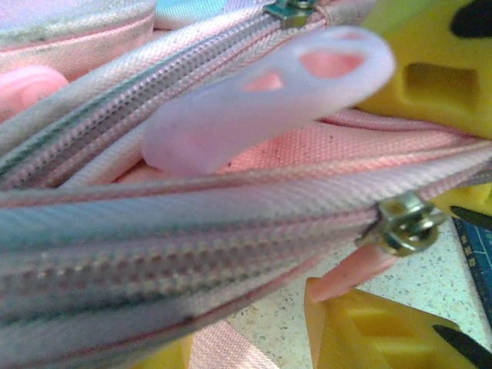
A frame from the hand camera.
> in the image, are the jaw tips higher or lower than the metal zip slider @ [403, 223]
lower
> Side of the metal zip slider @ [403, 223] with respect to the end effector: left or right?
right
